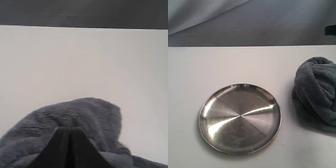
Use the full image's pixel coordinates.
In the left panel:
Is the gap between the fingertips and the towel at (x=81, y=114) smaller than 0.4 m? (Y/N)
Y.
